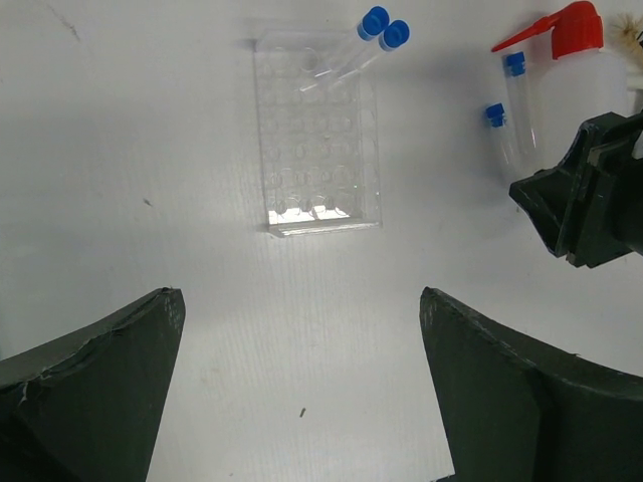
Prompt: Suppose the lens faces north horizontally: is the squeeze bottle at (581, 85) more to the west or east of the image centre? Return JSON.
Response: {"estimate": "east"}

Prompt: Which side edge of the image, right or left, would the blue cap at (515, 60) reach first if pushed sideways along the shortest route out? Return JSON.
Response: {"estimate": "right"}

